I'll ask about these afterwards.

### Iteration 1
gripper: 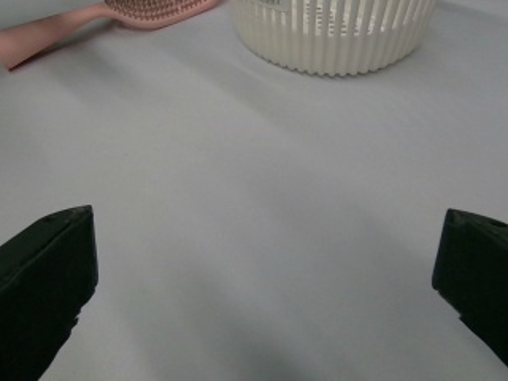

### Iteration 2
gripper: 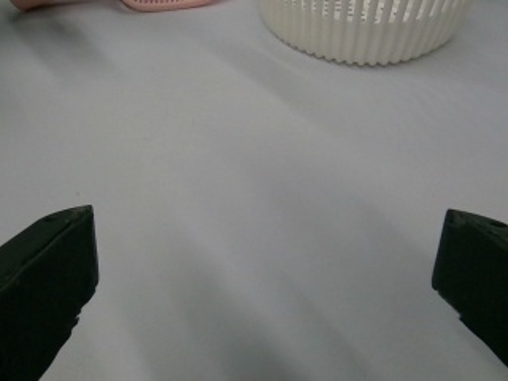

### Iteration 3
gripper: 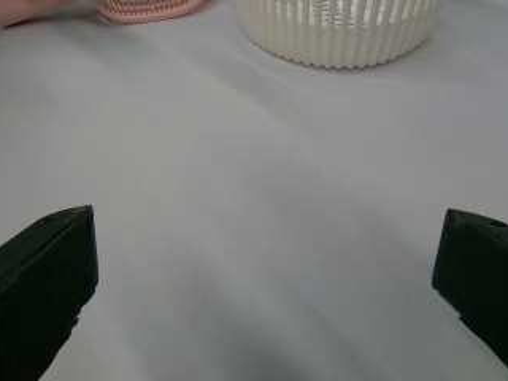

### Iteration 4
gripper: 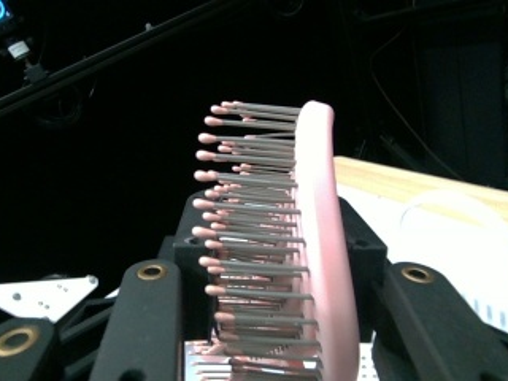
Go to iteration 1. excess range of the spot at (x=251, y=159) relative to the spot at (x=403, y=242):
3.8 centimeters
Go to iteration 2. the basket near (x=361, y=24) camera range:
20.8 centimeters
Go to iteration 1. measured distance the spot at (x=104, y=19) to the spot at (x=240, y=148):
23.5 centimeters
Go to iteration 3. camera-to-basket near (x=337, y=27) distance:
20.9 centimeters
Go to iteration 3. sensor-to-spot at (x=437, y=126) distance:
19.4 centimeters
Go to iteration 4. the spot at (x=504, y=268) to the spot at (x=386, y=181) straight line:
23.3 centimeters
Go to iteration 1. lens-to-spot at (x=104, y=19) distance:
32.9 centimeters
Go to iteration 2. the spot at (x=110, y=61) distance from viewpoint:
26.4 centimeters
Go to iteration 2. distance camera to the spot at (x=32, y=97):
24.5 centimeters
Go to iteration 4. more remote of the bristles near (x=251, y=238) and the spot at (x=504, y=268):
the spot at (x=504, y=268)
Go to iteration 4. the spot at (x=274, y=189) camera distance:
8.5 centimeters
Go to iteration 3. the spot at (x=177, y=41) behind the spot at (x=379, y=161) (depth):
9.4 centimeters
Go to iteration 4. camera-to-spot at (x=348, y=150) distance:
145.2 centimeters
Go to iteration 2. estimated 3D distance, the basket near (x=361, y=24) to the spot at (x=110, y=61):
18.5 centimeters
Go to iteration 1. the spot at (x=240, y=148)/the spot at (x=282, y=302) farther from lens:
the spot at (x=240, y=148)
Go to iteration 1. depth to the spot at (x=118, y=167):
20.5 centimeters
